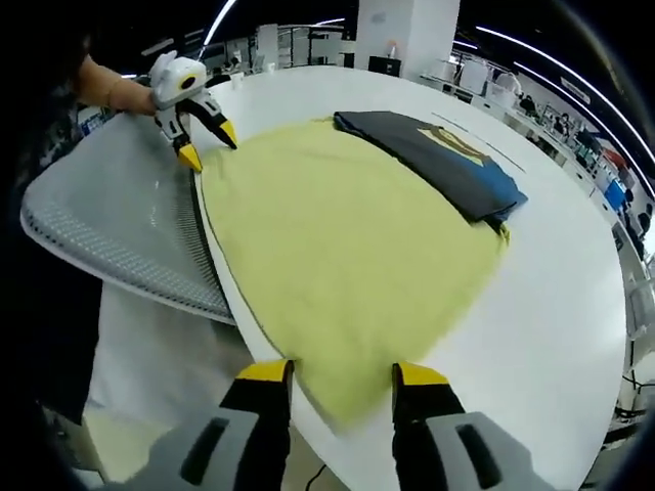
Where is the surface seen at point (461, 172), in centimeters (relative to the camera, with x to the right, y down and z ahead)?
(16.7, -12.4, 24.0)

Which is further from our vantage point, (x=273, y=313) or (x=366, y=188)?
(x=366, y=188)

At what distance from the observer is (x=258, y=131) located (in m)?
0.309

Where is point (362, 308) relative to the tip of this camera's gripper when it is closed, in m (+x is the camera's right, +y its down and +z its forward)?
(0.005, -0.026, 0.012)

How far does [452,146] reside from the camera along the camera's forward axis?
29.4 cm

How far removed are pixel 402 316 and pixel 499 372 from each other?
9.4cm

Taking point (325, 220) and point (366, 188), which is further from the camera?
point (366, 188)

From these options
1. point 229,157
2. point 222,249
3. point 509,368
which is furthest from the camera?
point 229,157

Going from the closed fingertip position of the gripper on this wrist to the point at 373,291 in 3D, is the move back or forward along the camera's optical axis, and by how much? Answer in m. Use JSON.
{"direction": "forward", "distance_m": 0.020}

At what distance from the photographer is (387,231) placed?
0.178 m

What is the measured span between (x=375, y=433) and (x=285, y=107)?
0.562 meters

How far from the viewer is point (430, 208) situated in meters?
0.198

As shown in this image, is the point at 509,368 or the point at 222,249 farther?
the point at 222,249

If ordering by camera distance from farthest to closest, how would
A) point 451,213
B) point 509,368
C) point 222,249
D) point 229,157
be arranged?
1. point 229,157
2. point 451,213
3. point 222,249
4. point 509,368

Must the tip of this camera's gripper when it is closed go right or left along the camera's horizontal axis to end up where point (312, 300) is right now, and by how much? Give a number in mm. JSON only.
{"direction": "left", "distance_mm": 28}

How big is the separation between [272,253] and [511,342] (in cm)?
20.9

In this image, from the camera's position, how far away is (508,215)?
0.672 ft

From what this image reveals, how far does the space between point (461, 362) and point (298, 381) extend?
10.9 centimetres

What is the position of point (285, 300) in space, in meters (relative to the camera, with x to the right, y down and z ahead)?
(-0.036, 0.025, 0.142)

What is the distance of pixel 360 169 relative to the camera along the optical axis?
23.1 cm

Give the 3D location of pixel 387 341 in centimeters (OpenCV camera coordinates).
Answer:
(3.1, 4.9, 12.8)

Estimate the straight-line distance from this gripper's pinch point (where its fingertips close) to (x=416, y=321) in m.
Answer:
0.045

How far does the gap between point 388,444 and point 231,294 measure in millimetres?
148

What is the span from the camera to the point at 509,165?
311mm

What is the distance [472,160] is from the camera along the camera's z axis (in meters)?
0.273

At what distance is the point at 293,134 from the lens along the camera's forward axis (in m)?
0.285
